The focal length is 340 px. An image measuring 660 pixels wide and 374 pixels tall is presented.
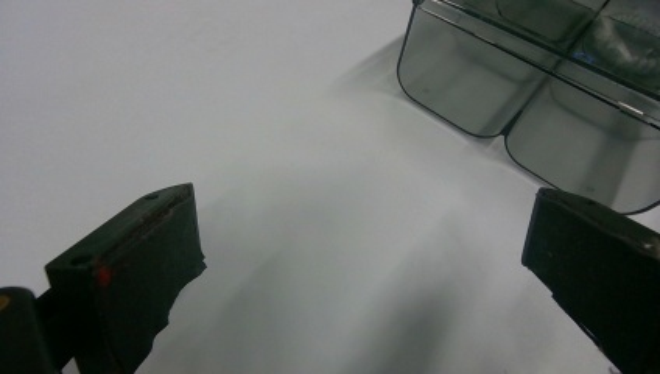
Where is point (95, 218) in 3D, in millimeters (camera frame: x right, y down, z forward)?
(-87, 12, 124)

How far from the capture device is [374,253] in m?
0.126

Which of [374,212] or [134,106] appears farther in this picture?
[134,106]

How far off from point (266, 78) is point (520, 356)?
162 millimetres

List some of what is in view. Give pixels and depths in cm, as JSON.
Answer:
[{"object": "box", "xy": [458, 86], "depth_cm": 15.4}]

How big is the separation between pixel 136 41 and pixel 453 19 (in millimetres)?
165

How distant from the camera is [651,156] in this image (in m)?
0.117

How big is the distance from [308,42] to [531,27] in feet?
0.497

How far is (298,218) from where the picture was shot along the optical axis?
0.432ft

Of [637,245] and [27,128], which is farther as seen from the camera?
[27,128]

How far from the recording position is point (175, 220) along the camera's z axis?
0.078m

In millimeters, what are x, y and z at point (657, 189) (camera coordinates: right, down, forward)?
(119, 1, 122)

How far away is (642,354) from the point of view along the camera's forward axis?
0.063 metres

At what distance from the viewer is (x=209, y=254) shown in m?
0.120

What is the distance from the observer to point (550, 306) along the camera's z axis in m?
0.121

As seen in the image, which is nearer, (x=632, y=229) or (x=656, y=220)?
(x=632, y=229)

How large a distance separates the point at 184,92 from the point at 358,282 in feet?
0.406

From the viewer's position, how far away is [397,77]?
0.174m
